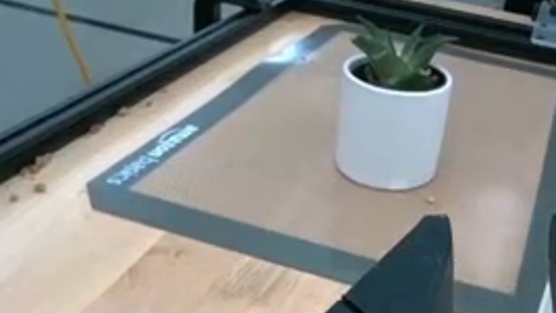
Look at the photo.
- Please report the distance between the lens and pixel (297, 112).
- It's 0.558 m away.
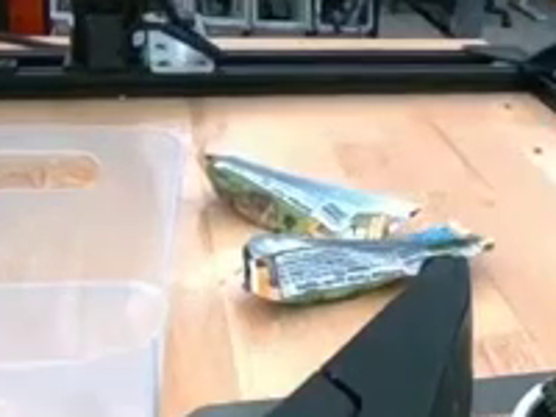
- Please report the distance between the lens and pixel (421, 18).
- It's 3.349 m away.
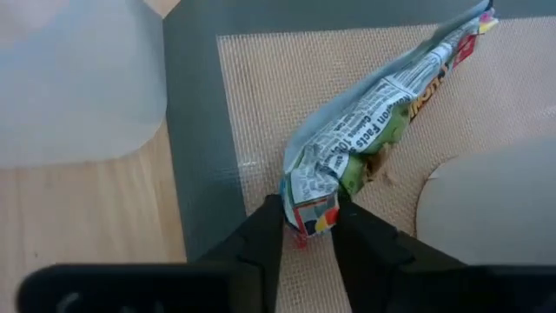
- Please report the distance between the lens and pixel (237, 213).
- It's 0.115 m away.
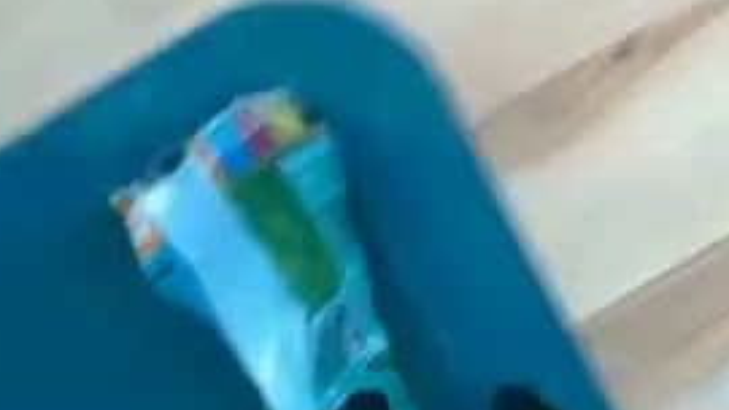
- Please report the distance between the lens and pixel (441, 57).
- It's 0.175 m away.
